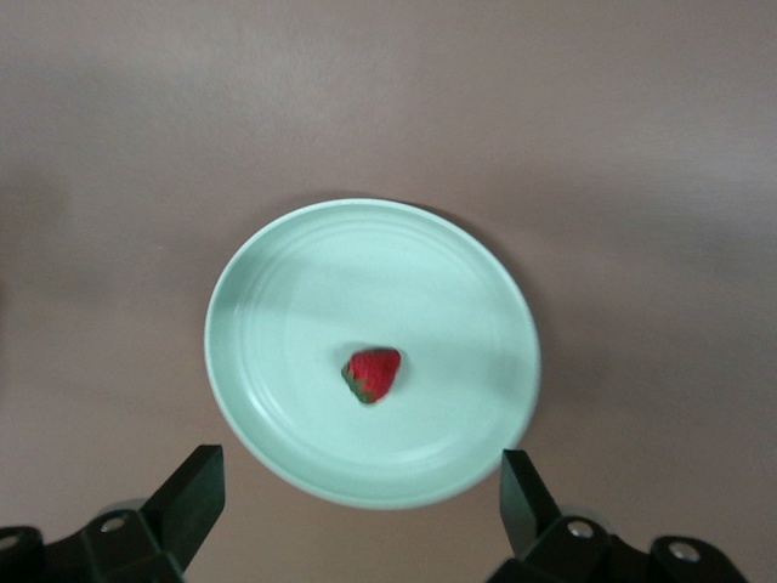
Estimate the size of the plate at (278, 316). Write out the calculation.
True size ≈ 19.9 cm
Edge pixels: (205, 354), (539, 354)
Size in the image = 539 - 205 = 334 px
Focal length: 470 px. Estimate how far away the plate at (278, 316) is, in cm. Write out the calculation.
Depth = focal length × true size / size in the image = 470 × 19.9 / 334 = 28.0 cm
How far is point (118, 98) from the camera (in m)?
0.277
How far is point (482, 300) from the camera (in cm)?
27.5
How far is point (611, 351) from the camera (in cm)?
28.3
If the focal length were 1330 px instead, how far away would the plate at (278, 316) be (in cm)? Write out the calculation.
Depth = focal length × true size / size in the image = 1330 × 19.9 / 334 = 79.2 cm
